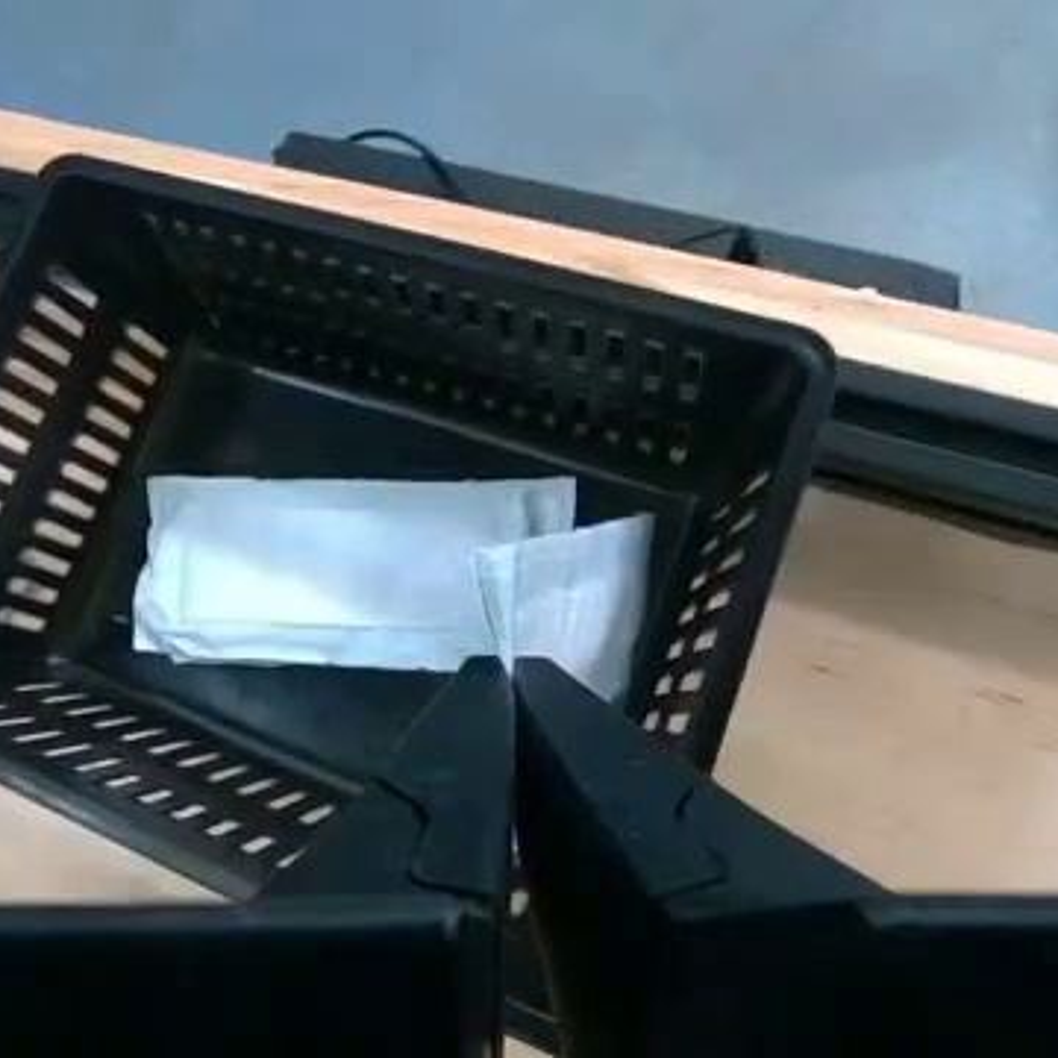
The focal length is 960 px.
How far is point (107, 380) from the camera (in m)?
0.206
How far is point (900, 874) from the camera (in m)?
0.165
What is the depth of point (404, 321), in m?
0.179
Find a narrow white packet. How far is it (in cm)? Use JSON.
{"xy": [559, 583], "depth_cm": 17.9}
